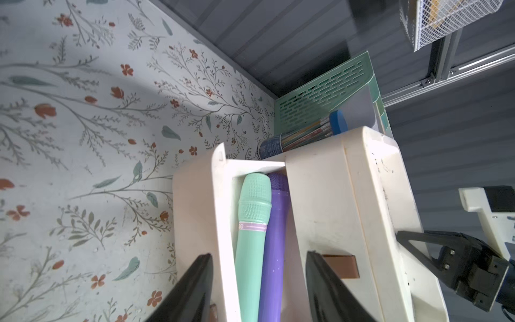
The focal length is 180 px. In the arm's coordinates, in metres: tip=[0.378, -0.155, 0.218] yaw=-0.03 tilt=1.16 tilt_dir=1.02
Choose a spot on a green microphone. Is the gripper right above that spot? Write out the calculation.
Green microphone: pixel (254, 205)
Spot straight below the gripper: (129, 257)
Offset right in the image ≈ 0.088 m
Offset up in the image ≈ 0.056 m
Image right, in the arm's axes = (cos(yaw), sin(yaw)) = (cos(-0.03), sin(-0.03)) = (1.000, -0.030)
Image up, in the arm's axes = (-sin(yaw), cos(yaw)) = (0.030, 1.000)
Move = offset right × image right + offset up × image up = 0.088 × (1.000, -0.030) + 0.056 × (0.030, 1.000) = (0.090, 0.053) m
Goal = tip + move = (0.378, -0.155) + (0.090, 0.053) = (0.468, -0.102) m
Length of the move = √(0.090² + 0.053²) = 0.104 m
Lined up (within 0.02 m)? 0.104 ≥ 0.02, so no
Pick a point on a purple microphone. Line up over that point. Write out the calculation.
Purple microphone: pixel (270, 296)
Spot straight below the gripper: (129, 257)
Offset right in the image ≈ 0.129 m
Offset up in the image ≈ -0.040 m
Image right, in the arm's axes = (cos(yaw), sin(yaw)) = (cos(-0.03), sin(-0.03)) = (1.000, -0.030)
Image up, in the arm's axes = (-sin(yaw), cos(yaw)) = (0.030, 1.000)
Move = offset right × image right + offset up × image up = 0.129 × (1.000, -0.030) + (-0.040) × (0.030, 1.000) = (0.128, -0.044) m
Goal = tip + move = (0.378, -0.155) + (0.128, -0.044) = (0.506, -0.199) m
Length of the move = √(0.128² + (-0.044)²) = 0.135 m
Lined up before moving (within 0.02 m)? 0.135 ≥ 0.02, so no
